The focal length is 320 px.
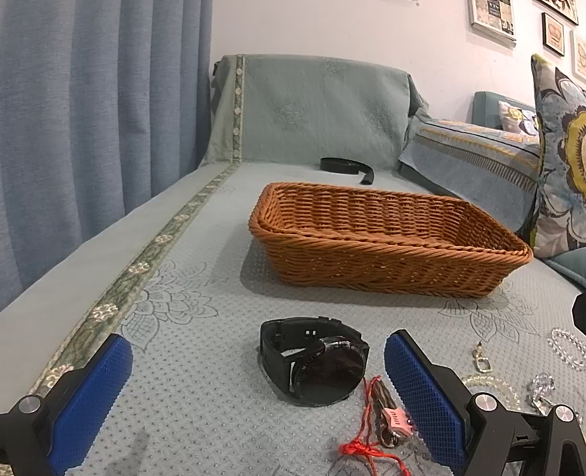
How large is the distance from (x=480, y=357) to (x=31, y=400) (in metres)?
0.272

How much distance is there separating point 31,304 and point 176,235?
0.212 meters

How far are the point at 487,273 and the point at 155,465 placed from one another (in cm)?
30.9

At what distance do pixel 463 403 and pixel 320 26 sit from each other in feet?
4.867

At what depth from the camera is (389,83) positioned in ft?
3.797

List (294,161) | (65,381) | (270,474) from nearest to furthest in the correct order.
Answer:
(65,381) < (270,474) < (294,161)

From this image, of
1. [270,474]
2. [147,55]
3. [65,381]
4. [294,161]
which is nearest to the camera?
[65,381]

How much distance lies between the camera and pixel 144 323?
9.16 inches

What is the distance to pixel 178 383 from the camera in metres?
0.180

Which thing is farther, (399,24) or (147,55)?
(399,24)

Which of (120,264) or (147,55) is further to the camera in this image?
(147,55)

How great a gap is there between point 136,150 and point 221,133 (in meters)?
0.507

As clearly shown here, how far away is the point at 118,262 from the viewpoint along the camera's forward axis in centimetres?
33.6

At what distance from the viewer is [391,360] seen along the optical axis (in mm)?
105

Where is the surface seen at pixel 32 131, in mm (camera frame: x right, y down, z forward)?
(-372, -162, 335)

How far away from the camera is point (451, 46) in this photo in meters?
1.206

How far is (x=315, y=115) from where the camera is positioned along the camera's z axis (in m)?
1.156

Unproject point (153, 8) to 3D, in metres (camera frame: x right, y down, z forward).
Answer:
(-0.345, -0.613, 0.629)

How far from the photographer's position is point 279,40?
3.961ft

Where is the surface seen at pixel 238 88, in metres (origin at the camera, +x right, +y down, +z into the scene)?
(-0.200, -0.578, 1.136)

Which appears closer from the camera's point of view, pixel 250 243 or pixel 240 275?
pixel 240 275

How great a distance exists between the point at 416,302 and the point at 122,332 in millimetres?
260

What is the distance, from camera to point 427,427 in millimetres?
73
